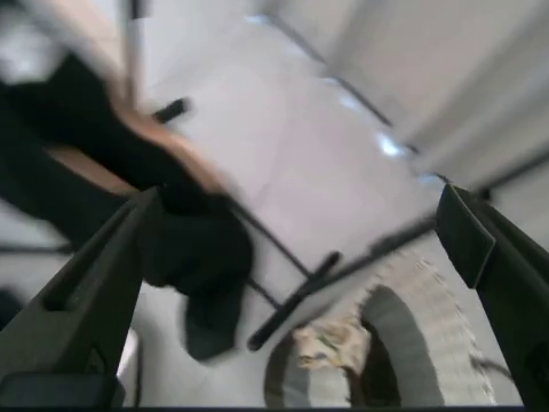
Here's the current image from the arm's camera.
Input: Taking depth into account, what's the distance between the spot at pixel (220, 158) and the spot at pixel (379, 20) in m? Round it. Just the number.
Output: 0.7
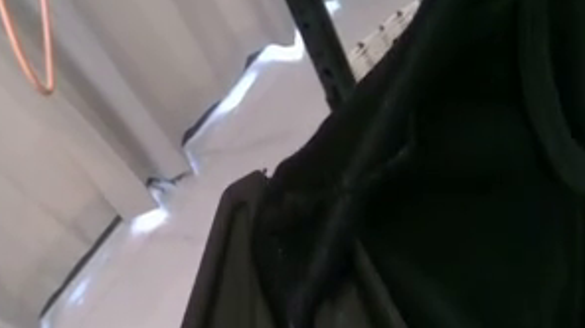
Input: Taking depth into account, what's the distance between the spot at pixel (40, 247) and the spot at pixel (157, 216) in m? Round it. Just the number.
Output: 0.3
